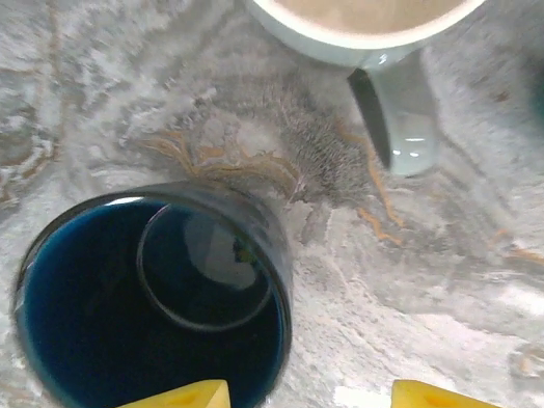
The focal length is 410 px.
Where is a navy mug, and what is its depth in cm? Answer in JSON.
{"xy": [155, 290], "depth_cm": 21.0}
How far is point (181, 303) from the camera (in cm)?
21.4
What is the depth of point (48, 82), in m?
0.194
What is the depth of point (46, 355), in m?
0.136
